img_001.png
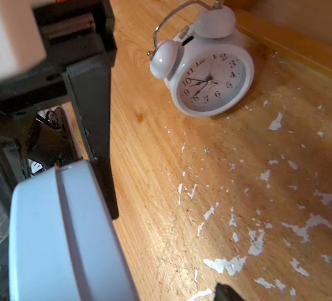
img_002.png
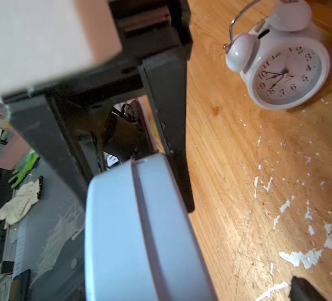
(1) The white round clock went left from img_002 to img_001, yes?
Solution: yes
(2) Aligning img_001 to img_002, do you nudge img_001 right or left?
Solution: right
